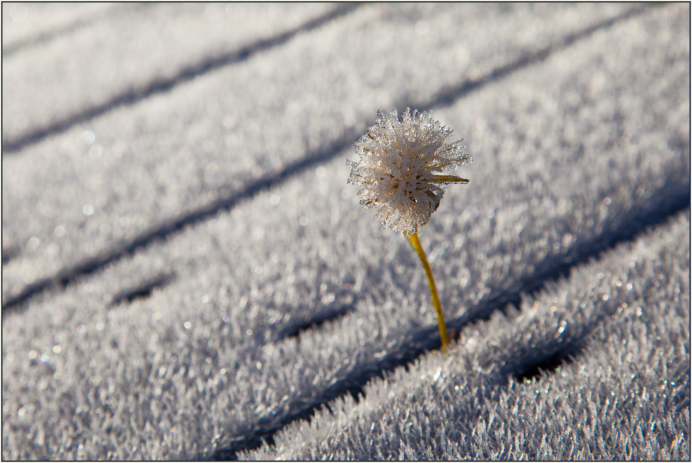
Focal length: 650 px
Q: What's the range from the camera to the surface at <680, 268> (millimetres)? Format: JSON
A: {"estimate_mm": 91}
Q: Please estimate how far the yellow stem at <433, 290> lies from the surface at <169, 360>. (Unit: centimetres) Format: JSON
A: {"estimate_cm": 4.0}
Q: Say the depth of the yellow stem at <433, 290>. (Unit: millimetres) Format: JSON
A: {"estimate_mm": 79}
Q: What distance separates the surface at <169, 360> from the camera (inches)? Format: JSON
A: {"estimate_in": 3.6}
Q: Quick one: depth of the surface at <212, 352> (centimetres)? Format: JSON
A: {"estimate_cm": 9.2}
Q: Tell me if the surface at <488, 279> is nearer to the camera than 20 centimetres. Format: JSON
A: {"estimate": true}
